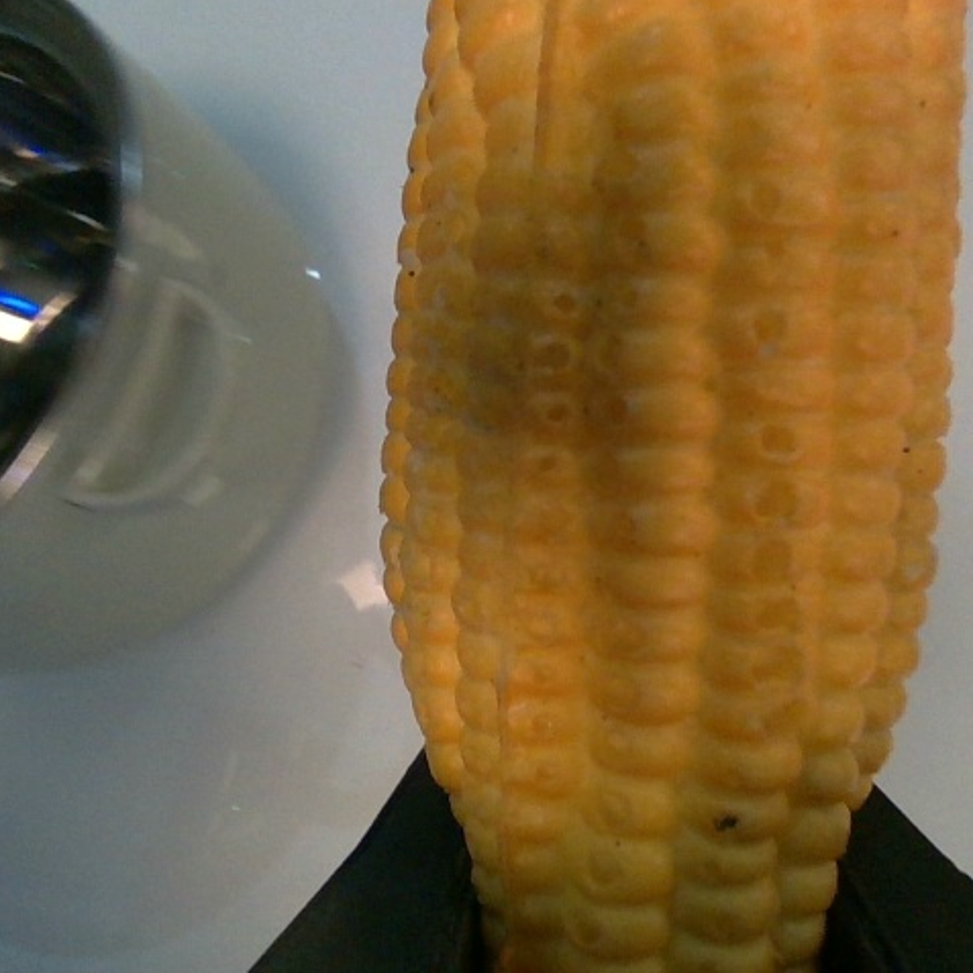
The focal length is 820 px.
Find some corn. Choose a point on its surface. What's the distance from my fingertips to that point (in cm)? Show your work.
Where the fingertips would meet: at (615, 675), depth ≈ 10.0 cm
Corn: at (670, 370), depth ≈ 6.1 cm
Forward = object depth - fingertip depth = 6.1 - 10.0 = -3.9 cm
Right of the fingertips ≈ 0.1 cm
Down from the fingertips ≈ -3.2 cm
Straight-line distance = √(forward² + right² + down²) = √((-3.9)² + 0.1² + (-3.2)²) = 5.0 cm
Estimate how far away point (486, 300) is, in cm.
6.6
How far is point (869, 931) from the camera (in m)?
0.061
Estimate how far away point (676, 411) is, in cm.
6.1
